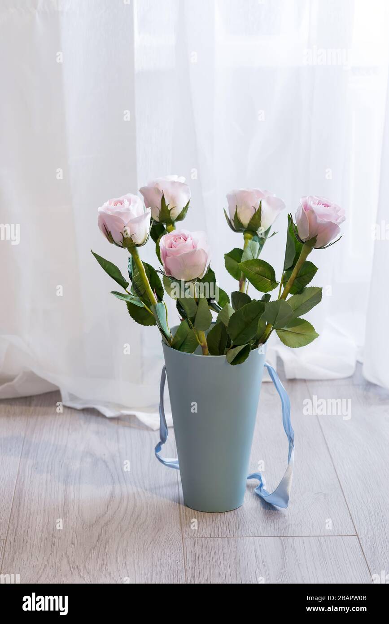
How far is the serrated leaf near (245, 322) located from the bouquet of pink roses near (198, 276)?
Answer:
It comes to 3.0 inches.
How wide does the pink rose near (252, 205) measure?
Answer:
2.4 inches or so.
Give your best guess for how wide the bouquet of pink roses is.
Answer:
Close to 9.9 inches.
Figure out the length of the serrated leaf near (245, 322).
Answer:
It's 2.1 inches long.
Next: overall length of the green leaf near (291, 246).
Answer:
I'd guess 2.2 inches.
